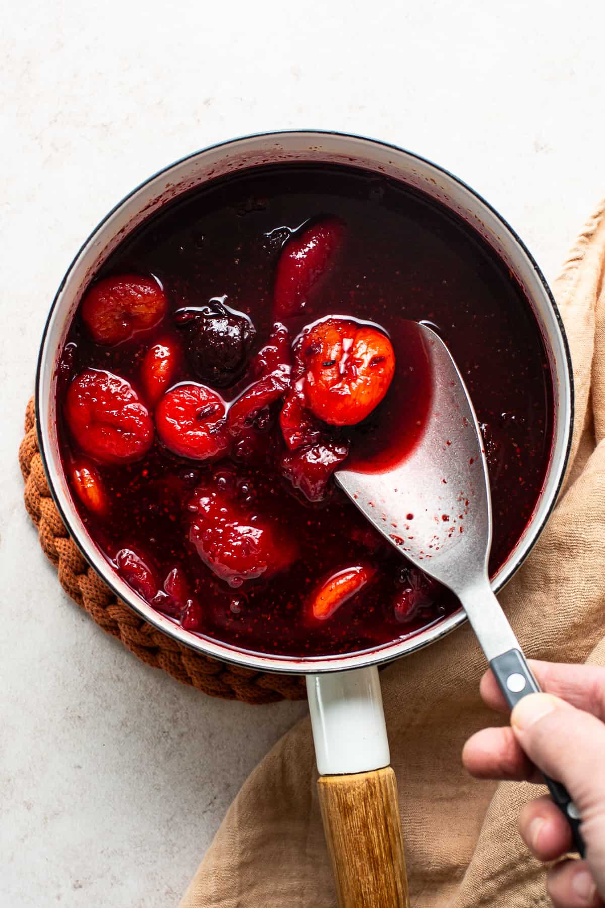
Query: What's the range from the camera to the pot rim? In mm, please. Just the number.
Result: 390
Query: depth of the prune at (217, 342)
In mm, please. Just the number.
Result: 385
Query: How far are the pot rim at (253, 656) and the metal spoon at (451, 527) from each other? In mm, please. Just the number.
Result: 74
